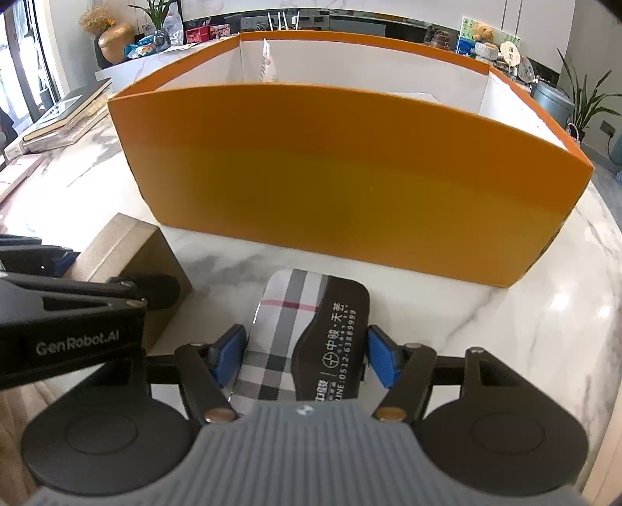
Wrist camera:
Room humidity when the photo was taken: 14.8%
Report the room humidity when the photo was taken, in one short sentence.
The room humidity was 14.8%.
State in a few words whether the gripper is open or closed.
Open, around the plaid item
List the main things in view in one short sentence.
An orange box with a white inside, a plaid and black item, a brown block, books, potted plants, vases and black gripper parts are on or around a marble table.
How much distance separates the camera from point x=467, y=183, in centimetres?
Maybe 12.9 cm.
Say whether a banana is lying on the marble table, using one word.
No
Is point x=233, y=339 more in the foreground than point x=292, y=42? (yes/no)
Yes.
Order the plaid case located at x=307, y=343 and point x=287, y=76 by distance to the camera: which is closest?
That's the plaid case located at x=307, y=343.
Order point x=191, y=72 and point x=246, y=127 by distance to the camera: which is closest?
It looks like point x=246, y=127 is nearer.
